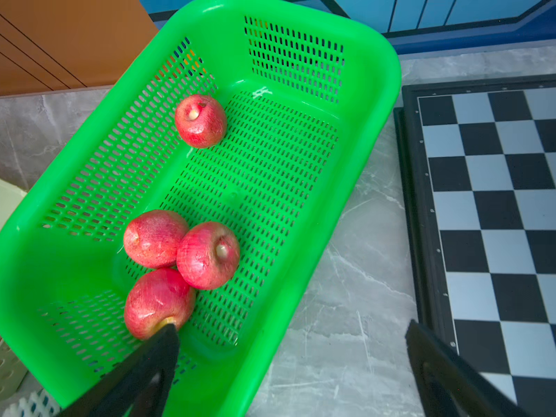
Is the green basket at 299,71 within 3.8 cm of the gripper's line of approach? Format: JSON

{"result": false}

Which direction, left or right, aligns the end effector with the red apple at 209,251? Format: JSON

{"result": "left"}

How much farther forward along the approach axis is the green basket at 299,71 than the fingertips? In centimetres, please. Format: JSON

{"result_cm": 27.1}

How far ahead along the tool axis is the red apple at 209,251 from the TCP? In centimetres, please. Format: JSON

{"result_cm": 11.4}

